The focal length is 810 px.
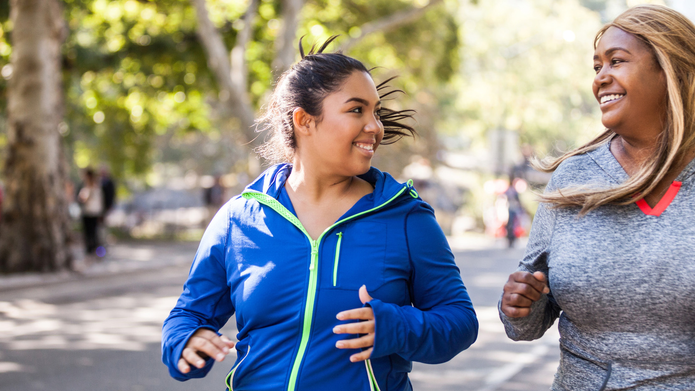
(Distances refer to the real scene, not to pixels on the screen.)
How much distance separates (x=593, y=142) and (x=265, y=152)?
1.17 metres

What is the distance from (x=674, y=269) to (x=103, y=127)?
2345 centimetres

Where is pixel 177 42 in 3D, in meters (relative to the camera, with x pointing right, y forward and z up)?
(-4.33, 20.79, 3.89)

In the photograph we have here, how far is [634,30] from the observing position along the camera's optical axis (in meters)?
2.28

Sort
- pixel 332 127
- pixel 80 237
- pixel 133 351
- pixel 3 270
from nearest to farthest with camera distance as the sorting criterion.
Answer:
pixel 332 127, pixel 133 351, pixel 3 270, pixel 80 237

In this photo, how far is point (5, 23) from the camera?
1751 cm

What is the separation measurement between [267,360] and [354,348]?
0.94ft

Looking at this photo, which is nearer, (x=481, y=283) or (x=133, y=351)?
(x=133, y=351)

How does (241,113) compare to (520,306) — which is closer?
(520,306)

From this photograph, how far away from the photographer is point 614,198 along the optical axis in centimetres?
221

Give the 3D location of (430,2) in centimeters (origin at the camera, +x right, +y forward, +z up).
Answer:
(210, 2041, 488)

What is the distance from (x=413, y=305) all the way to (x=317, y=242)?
380 millimetres

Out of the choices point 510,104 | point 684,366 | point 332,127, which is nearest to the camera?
point 684,366

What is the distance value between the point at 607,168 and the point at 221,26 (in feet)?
64.5

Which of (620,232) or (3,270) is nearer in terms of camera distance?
(620,232)

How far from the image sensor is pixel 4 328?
9242 mm

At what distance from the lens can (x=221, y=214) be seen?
261 centimetres

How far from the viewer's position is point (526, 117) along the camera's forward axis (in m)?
53.2

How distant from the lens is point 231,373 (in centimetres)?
243

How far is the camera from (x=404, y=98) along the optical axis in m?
29.6

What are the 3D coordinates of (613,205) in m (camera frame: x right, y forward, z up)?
(0.76, 2.27, -0.03)

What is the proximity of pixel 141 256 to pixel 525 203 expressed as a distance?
93.8ft

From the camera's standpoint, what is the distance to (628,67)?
2.30 m
